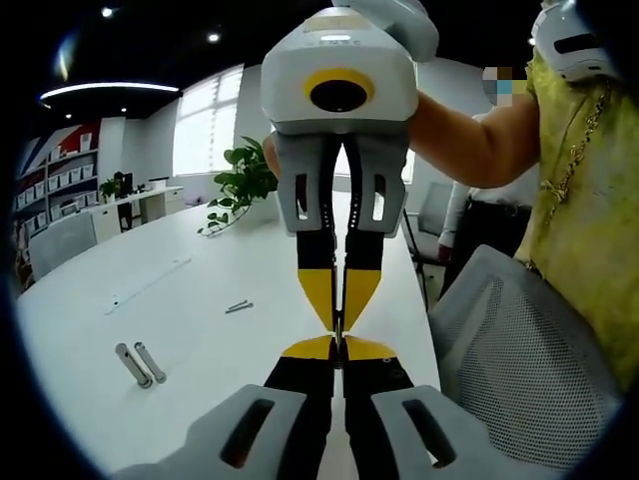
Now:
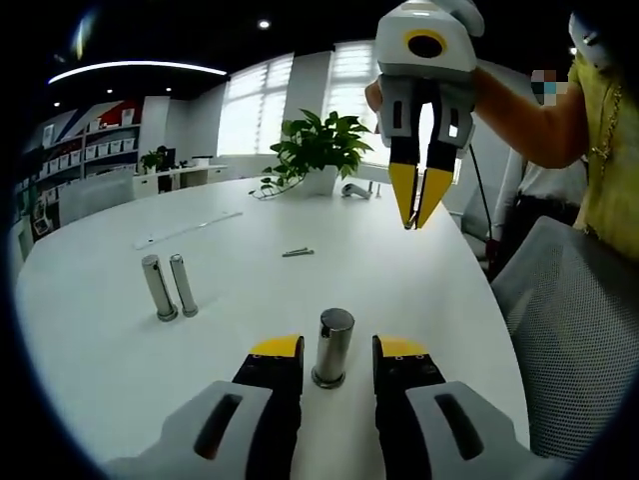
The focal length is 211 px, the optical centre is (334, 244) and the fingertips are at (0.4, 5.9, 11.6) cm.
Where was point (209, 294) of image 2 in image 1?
[172, 359]
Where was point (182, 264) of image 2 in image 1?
[144, 349]
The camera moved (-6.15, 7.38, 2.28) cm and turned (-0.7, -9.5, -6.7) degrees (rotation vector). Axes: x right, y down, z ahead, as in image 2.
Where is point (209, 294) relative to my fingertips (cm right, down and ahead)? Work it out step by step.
Same point in image 1: (172, 359)
Lens distortion: too large to triangulate
Depth by eye ≈ 20.6 cm
Right of the camera ≈ -14.4 cm
Down from the camera ≈ 5.8 cm
Offset = (right, down, depth) - fingertips = (-14.4, 5.8, 20.6) - (0.4, 5.9, 11.6) = (-14.8, -0.1, 9.0) cm
Between the fingers? no
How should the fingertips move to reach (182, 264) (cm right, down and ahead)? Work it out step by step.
Same point in image 1: (144, 349)
Lens distortion: too large to triangulate
Depth by eye ≈ 15.3 cm
Right of the camera ≈ -13.7 cm
Down from the camera ≈ 1.8 cm
Offset = (right, down, depth) - fingertips = (-13.7, 1.8, 15.3) - (0.4, 5.9, 11.6) = (-14.1, -4.1, 3.7) cm
Between the fingers? no
